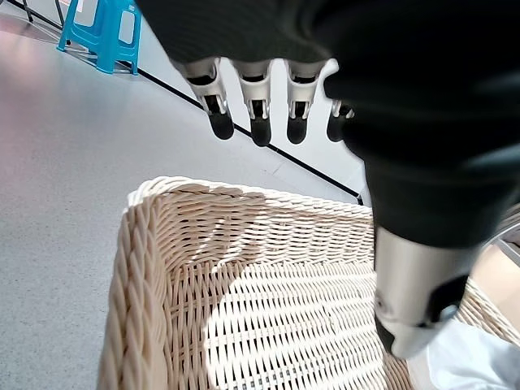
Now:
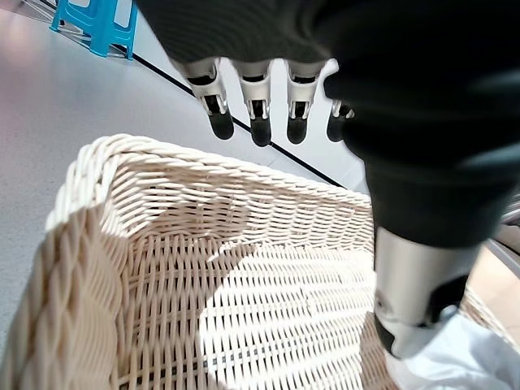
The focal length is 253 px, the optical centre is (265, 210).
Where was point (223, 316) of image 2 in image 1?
[253, 337]
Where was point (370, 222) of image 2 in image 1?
hidden
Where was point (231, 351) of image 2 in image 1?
[264, 371]
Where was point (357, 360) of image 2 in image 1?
[380, 374]
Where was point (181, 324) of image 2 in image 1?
[219, 350]
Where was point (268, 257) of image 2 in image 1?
[290, 277]
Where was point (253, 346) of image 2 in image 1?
[284, 365]
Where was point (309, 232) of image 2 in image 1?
[326, 249]
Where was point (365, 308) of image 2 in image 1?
hidden
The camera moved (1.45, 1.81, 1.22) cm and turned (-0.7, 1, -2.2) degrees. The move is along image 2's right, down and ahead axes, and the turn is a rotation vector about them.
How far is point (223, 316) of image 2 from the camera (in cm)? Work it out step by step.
Match in image 1: (253, 337)
Lens distortion: small
Without the rotation = (253, 337) rotated by (0.7, -1, 2.2) degrees = (244, 333)
Shift in x = 244 - 223 = 21 px
Pixels from centre = 244 - 265 = -21 px
Depth = (focal length · move right - pixels from centre · move ahead) / shift = (253 · 1.45 - (-21) · 1.22) / 21 = (366.85 - (-25.62)) / 21 = 392.47 / 21 = 18.7 cm
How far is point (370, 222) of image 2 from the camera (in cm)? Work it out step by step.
Match in image 1: hidden, so can't triangulate
Depth ≈ 30.6 cm
